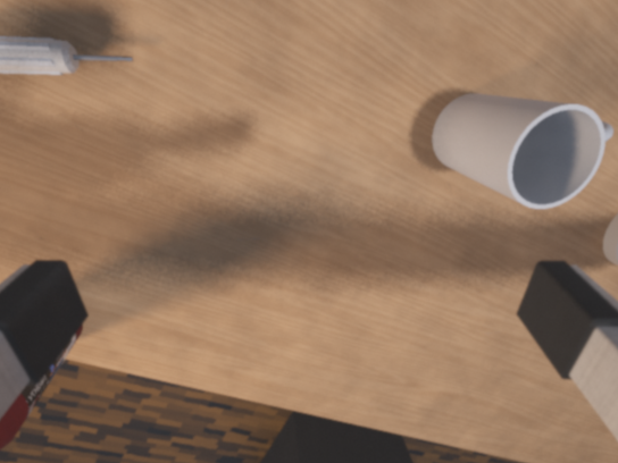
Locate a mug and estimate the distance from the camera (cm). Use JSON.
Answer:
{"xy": [541, 158], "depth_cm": 28.3}

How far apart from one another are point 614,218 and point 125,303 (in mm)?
527

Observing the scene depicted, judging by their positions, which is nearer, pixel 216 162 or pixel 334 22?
pixel 334 22

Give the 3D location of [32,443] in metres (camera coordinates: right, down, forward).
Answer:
(-0.966, 0.741, 1.289)

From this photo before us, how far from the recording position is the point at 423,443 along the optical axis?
63.48 inches

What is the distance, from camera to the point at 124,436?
4.388ft

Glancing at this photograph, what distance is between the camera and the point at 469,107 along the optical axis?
0.946ft

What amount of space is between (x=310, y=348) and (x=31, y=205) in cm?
29.7

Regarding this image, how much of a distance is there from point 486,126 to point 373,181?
11.0 centimetres

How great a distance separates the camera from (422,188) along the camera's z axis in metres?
0.349

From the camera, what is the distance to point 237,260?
1.157 feet

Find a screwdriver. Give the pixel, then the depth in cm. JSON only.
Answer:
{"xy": [22, 55], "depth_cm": 24.6}

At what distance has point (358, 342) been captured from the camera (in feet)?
1.367

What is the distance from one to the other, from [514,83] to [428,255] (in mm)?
179

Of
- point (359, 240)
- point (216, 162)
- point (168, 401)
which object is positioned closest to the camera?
point (216, 162)

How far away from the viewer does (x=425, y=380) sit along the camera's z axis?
459 millimetres

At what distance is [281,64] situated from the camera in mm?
288

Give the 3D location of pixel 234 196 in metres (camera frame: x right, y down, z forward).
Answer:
(-0.066, -0.031, 0.327)

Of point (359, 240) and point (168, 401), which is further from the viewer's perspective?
point (168, 401)
